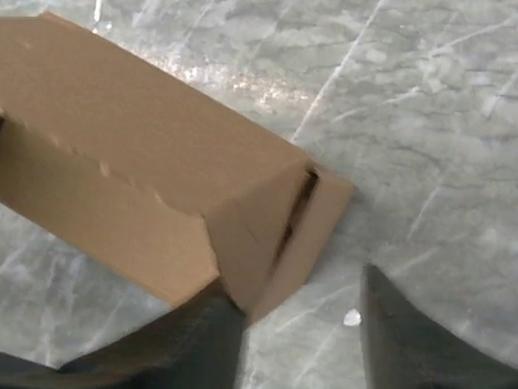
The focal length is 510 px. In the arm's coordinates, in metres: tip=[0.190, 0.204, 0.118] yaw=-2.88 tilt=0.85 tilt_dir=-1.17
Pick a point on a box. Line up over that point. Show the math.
Box: pixel (146, 173)
Going straight down, the gripper lands at: (347, 242)
Offset right in the picture ≈ -0.025 m
Offset up in the picture ≈ 0.028 m
Picture right, in the arm's axes = (cos(yaw), sin(yaw)) = (cos(-2.88), sin(-2.88)) = (-0.966, -0.259)
Picture up, in the arm's axes = (-sin(yaw), cos(yaw)) = (0.259, -0.966)
Move = offset right * picture right + offset up * picture up = -0.025 * (-0.966, -0.259) + 0.028 * (0.259, -0.966) = (0.031, -0.021) m
New position = tip + move = (0.190, 0.204) + (0.031, -0.021) = (0.221, 0.183) m
Length of the move = sqrt(0.031^2 + (-0.021)^2) = 0.037 m
Lined up to begin with (within 0.02 m)? 0.037 >= 0.02, so no
